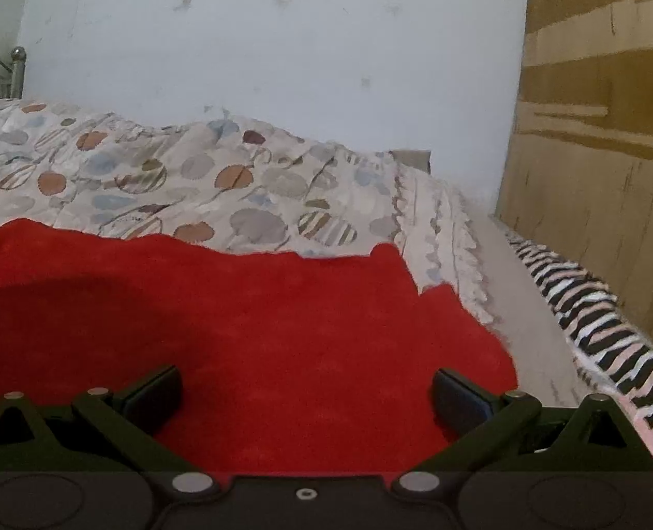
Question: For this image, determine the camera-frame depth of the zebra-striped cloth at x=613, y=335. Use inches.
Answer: 15.9 in

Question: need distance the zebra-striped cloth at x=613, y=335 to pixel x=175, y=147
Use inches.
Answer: 29.2 in

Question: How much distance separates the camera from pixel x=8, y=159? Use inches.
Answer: 19.8 in

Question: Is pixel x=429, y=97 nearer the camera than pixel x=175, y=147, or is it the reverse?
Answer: pixel x=175, y=147

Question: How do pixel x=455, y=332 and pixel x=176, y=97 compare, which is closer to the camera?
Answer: pixel x=455, y=332

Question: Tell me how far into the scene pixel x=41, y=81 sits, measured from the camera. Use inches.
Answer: 53.6 in

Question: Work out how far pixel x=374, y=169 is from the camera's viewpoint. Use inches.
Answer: 27.8 in

